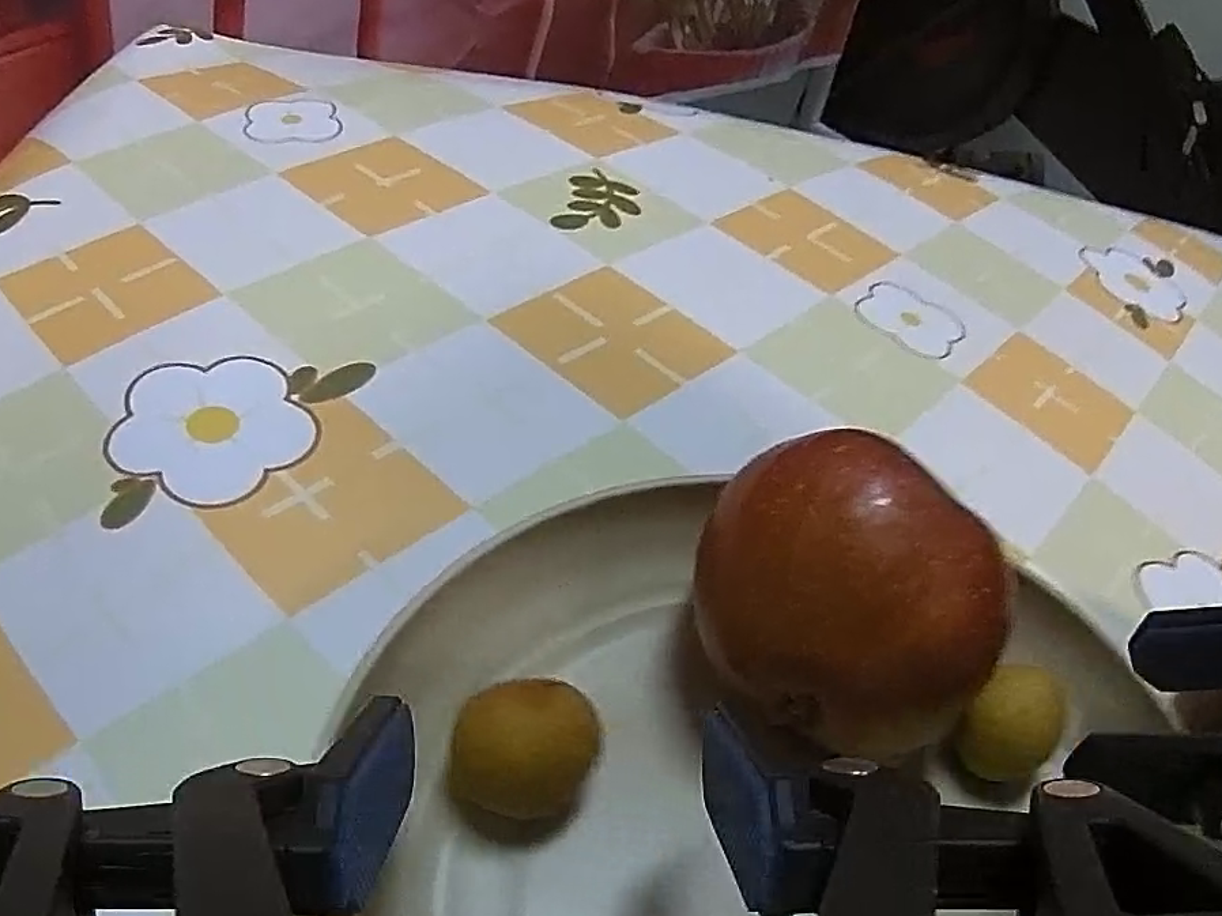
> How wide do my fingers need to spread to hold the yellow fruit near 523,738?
2.6 centimetres wide.
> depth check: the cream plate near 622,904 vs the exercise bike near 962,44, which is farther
It would be the exercise bike.
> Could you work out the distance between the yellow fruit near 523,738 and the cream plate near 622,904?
About 4.0 centimetres.
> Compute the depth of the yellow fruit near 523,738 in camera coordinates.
Around 17.3 centimetres.
